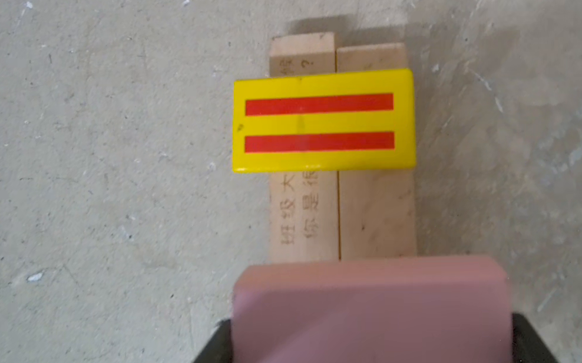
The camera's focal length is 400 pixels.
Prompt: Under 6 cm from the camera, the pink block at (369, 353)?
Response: no

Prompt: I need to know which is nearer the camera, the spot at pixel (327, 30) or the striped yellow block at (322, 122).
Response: the striped yellow block at (322, 122)

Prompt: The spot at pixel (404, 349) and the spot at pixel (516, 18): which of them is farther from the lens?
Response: the spot at pixel (516, 18)

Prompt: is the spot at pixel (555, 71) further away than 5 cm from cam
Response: yes

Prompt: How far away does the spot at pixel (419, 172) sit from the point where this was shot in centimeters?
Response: 13.9 cm

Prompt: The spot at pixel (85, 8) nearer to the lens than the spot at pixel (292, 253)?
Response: no

